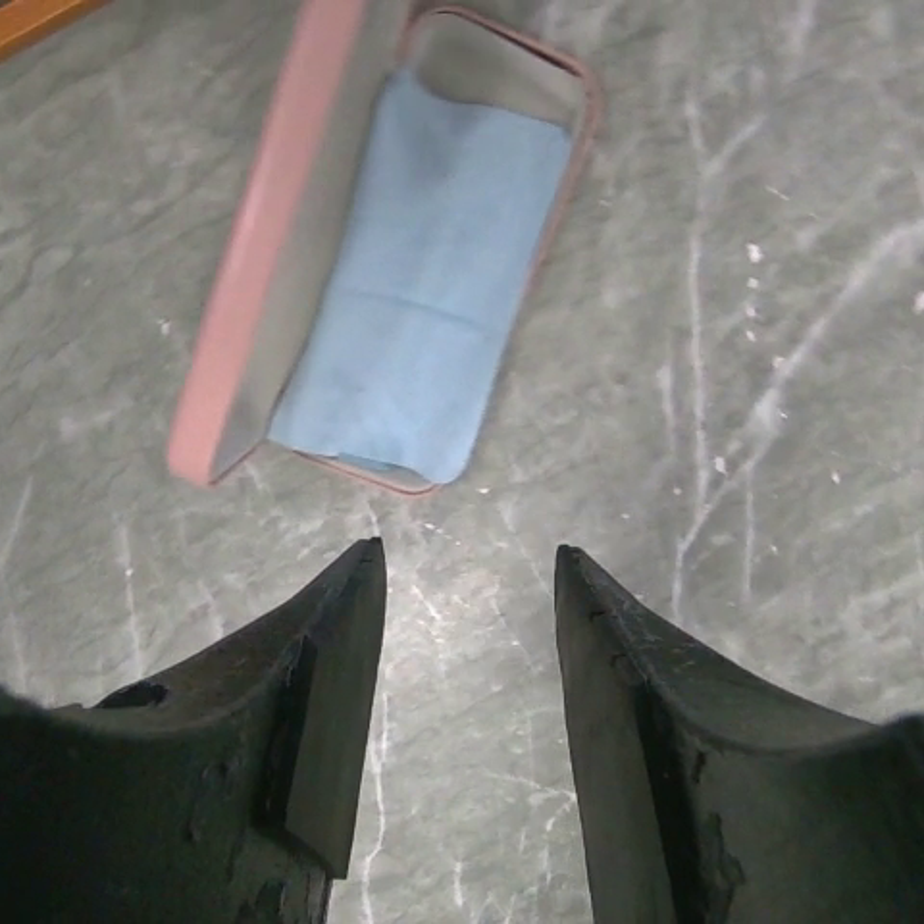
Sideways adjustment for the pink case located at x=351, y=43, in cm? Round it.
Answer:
For the pink case located at x=351, y=43: 3 cm to the left.
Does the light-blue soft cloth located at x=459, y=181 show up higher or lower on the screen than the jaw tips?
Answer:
The light-blue soft cloth located at x=459, y=181 is higher in the picture.
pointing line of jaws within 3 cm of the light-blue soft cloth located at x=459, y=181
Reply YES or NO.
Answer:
YES
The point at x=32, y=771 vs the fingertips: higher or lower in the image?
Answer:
In the image, the point at x=32, y=771 appears lower than the fingertips.
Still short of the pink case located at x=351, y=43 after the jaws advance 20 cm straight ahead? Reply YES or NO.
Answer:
NO
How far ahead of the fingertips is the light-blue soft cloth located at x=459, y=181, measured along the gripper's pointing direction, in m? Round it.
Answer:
0.17 m from the fingertips.
